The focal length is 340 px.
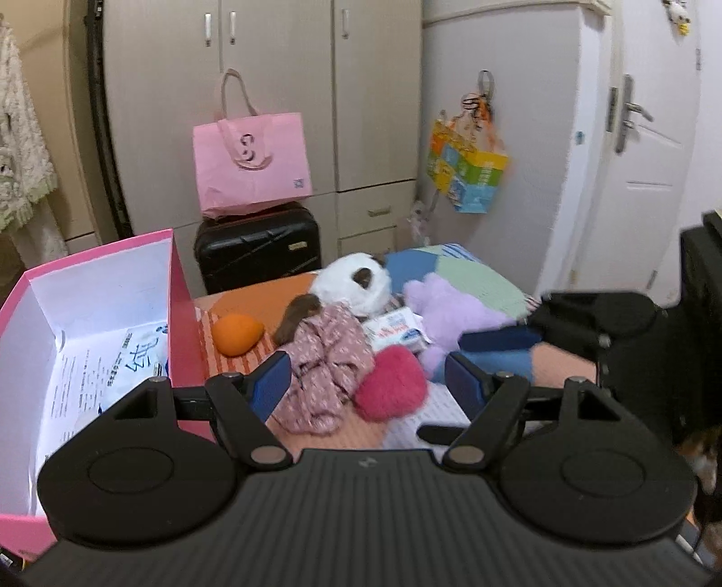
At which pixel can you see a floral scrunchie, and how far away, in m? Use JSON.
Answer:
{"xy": [330, 357], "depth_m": 0.266}

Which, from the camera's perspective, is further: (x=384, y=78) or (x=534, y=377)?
(x=384, y=78)

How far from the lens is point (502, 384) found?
9.5 cm

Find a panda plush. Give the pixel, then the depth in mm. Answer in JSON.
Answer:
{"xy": [357, 282], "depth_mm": 310}

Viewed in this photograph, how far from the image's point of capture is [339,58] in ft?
2.987

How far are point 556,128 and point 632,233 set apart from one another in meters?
0.553

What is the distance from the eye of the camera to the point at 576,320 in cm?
18.2

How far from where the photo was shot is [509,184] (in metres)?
0.867

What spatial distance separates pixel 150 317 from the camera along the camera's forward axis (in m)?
0.333

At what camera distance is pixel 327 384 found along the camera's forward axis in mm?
240

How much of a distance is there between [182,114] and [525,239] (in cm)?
103.7

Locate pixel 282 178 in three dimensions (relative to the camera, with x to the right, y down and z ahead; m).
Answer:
(-0.228, -0.278, 0.883)

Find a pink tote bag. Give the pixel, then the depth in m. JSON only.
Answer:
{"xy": [251, 163], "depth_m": 0.845}

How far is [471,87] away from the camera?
2.943 ft

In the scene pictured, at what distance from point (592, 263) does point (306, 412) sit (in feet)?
3.207

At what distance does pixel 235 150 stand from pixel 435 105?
28.13 inches

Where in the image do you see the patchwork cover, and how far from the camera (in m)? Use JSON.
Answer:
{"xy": [469, 276], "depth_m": 0.447}

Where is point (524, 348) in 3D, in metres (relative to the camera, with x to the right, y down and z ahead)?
(0.103, 0.045, 0.197)

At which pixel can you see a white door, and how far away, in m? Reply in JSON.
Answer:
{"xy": [641, 181], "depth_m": 0.773}

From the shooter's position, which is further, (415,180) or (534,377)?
(415,180)

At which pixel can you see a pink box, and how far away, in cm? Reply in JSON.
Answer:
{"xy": [172, 289], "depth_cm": 23.0}

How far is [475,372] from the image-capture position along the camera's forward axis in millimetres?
113

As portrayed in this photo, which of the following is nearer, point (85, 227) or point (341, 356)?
point (341, 356)
